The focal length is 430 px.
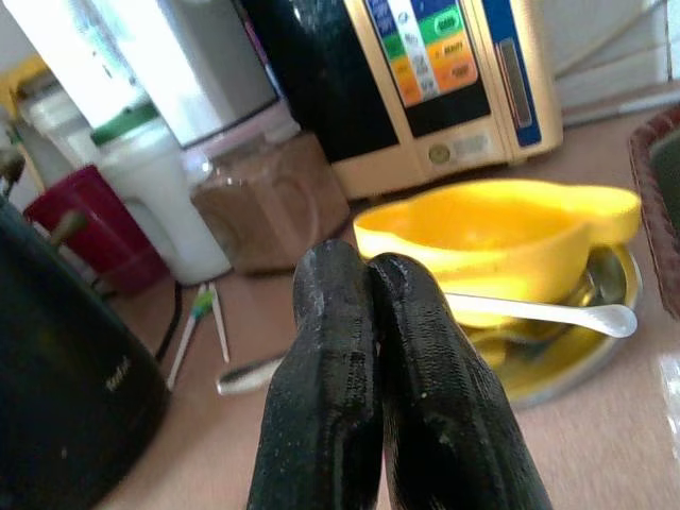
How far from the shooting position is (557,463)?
0.559 feet

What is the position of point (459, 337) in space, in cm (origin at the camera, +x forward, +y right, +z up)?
(6.8, 1.9, -1.3)

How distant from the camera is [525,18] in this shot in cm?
32.3

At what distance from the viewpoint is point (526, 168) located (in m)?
0.397

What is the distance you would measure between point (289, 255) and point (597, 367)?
27.1cm

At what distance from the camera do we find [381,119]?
0.402 meters

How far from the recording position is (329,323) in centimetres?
6.6

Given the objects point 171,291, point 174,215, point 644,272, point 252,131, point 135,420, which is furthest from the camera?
point 171,291

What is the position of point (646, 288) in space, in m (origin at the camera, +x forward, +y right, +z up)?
(0.228, 0.164, -0.019)

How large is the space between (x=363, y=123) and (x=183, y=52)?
0.170m

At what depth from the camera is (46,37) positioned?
0.404 meters

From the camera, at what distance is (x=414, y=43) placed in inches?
13.97

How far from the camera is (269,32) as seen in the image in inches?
15.83

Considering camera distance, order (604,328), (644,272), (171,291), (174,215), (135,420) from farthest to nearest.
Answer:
(171,291) → (174,215) → (135,420) → (644,272) → (604,328)

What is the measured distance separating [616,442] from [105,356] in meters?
0.290

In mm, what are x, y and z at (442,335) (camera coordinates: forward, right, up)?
(66, 15, -13)

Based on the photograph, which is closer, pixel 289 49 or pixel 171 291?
pixel 289 49

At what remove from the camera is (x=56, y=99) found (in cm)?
55.1

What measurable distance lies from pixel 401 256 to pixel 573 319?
0.437ft

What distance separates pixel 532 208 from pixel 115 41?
37.9 cm

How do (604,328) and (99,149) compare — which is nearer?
(604,328)

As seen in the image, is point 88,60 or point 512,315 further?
point 88,60

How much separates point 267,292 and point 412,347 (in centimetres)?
35.4
